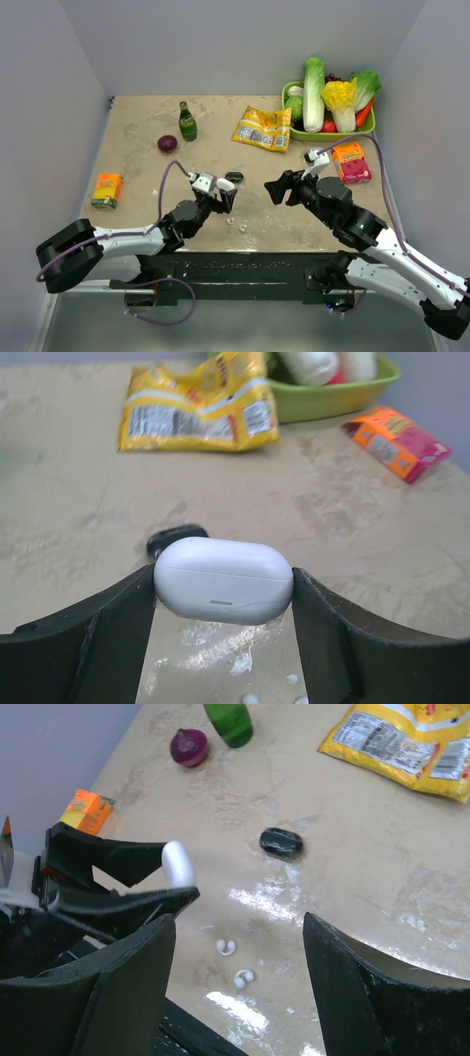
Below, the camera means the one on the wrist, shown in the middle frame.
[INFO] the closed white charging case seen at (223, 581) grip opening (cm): 4
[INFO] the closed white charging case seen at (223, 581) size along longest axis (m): 0.06
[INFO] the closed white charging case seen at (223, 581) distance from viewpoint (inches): 5
